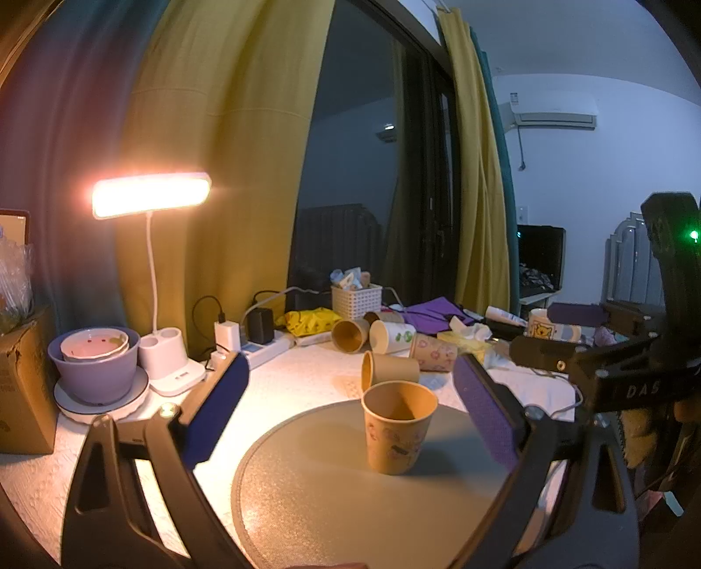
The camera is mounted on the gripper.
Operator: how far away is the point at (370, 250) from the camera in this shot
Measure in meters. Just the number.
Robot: 1.181
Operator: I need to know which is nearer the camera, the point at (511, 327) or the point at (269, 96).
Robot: point at (269, 96)
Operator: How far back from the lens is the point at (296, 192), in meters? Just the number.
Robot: 0.535
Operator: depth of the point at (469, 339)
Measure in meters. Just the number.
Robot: 0.495
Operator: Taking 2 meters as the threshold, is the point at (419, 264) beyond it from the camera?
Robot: Nope
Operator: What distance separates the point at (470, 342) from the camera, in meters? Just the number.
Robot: 0.483
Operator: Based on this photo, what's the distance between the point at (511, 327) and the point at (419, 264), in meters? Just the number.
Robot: 0.743
